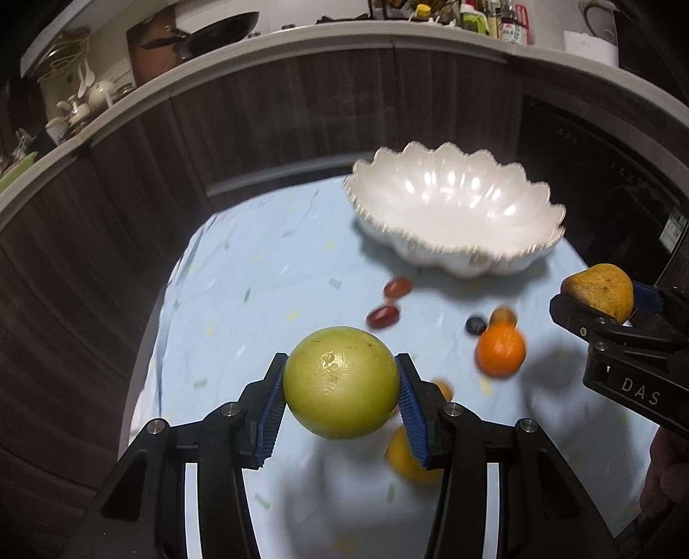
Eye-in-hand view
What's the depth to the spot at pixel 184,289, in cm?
30.0 centimeters.
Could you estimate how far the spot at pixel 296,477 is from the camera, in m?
0.160 meters.
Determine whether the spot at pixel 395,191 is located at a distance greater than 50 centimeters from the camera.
No.
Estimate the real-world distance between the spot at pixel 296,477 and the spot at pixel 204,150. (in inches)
30.4 inches.
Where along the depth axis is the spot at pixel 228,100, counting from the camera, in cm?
49.9 centimeters.
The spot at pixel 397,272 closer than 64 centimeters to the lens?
Yes.
